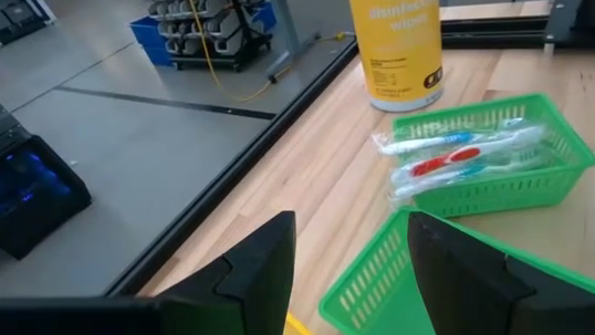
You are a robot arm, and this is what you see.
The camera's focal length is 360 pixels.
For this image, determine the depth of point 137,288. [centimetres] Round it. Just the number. 39
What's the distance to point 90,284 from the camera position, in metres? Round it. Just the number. 1.66
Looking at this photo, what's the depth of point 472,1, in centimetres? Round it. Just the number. 265
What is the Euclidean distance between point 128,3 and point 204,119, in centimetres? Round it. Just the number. 382
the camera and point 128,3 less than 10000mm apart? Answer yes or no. Yes.
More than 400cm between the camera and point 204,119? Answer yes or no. No.
